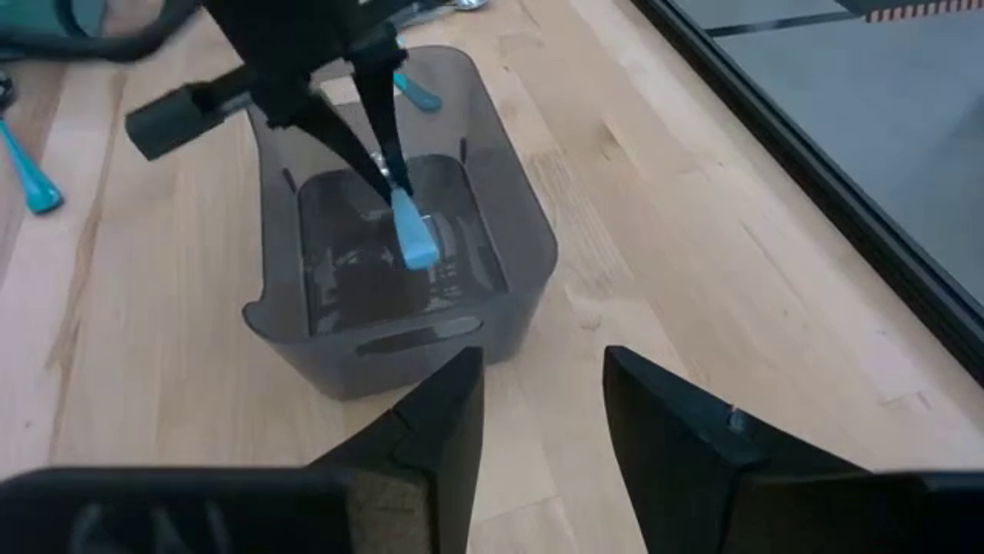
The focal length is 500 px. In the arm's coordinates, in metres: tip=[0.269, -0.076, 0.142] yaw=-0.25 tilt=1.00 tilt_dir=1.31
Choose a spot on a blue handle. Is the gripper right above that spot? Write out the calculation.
Blue handle: at (42, 194)
Spot straight below the gripper: (513, 517)
Gap right in the picture: about -0.315 m
Gap up in the picture: about 0.193 m
Picture right, in the arm's axes = (cos(yaw), sin(yaw)) = (cos(-0.25), sin(-0.25)) = (0.969, -0.247)
Picture up, in the arm's axes = (-sin(yaw), cos(yaw)) = (0.247, 0.969)
Move = gap right * picture right + gap up * picture up = -0.315 * (0.969, -0.247) + 0.193 * (0.247, 0.969) = (-0.258, 0.265) m
Goal = tip + move = (0.269, -0.076) + (-0.258, 0.265) = (0.011, 0.189) m
Length of the move = sqrt((-0.258)^2 + 0.265^2) = 0.370 m
Lined up (within 0.02 m)? 0.370 >= 0.02, so no
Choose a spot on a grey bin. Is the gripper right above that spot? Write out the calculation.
Grey bin: at (349, 348)
Spot straight below the gripper: (513, 517)
Gap right in the picture: about -0.072 m
Gap up in the picture: about 0.053 m
Picture right, in the arm's axes = (cos(yaw), sin(yaw)) = (cos(-0.25), sin(-0.25)) = (0.969, -0.247)
Picture up, in the arm's axes = (-sin(yaw), cos(yaw)) = (0.247, 0.969)
Move = gap right * picture right + gap up * picture up = -0.072 * (0.969, -0.247) + 0.053 * (0.247, 0.969) = (-0.057, 0.069) m
Goal = tip + move = (0.269, -0.076) + (-0.057, 0.069) = (0.212, -0.007) m
Length of the move = sqrt((-0.057)^2 + 0.069^2) = 0.089 m
Lined up (within 0.02 m)? 0.089 >= 0.02, so no
